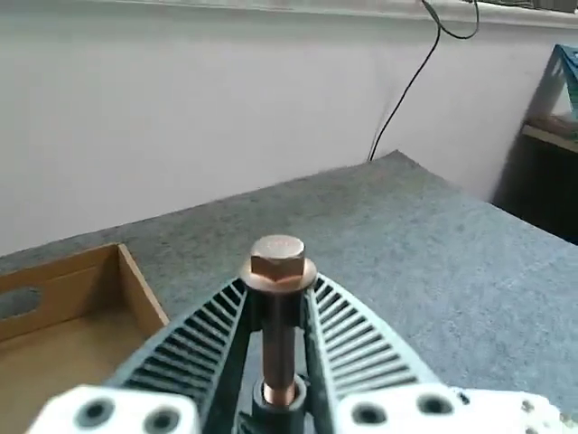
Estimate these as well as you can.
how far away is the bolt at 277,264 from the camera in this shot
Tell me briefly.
Measured from the camera, the bolt at 277,264 is 110mm away.
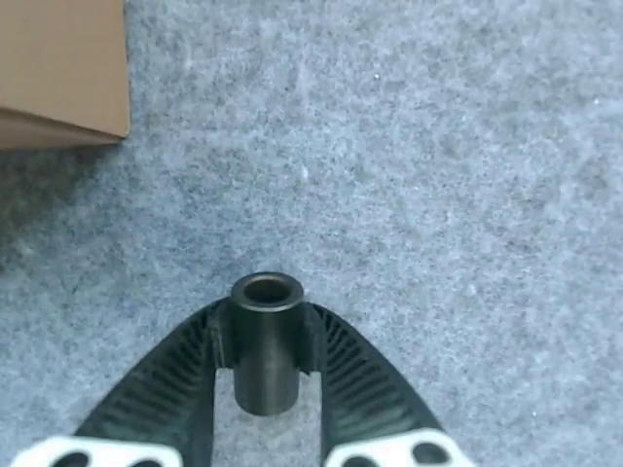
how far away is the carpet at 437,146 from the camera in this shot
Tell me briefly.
Measured from the camera, the carpet at 437,146 is 129mm away.
